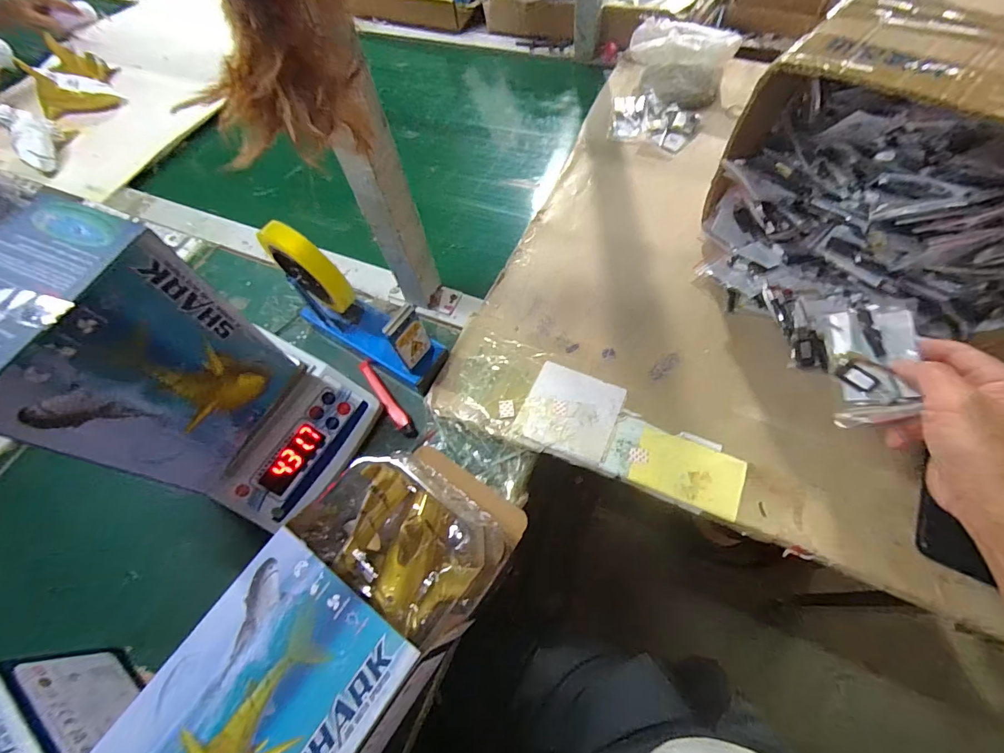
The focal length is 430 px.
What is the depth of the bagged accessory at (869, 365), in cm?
36.7
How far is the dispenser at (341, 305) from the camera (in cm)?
48.2
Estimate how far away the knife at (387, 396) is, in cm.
51.8
